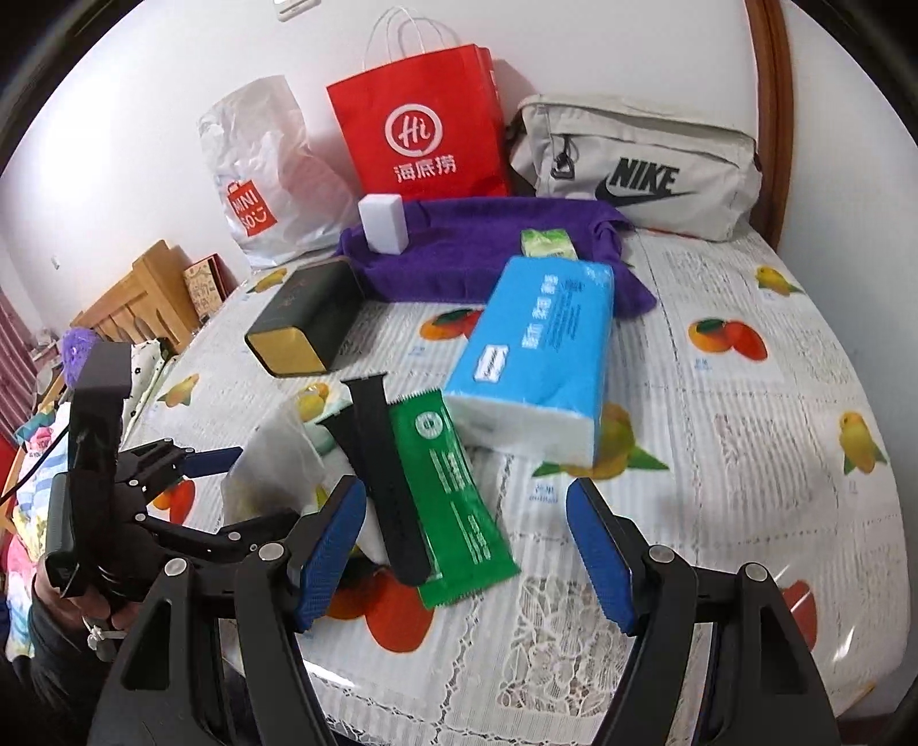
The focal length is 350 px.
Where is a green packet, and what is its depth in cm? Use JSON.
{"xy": [470, 552], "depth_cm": 17.9}
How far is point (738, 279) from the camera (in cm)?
30.4
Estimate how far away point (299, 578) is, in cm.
6.6
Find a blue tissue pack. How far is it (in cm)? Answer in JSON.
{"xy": [524, 389], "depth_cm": 18.8}
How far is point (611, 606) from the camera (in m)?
0.07
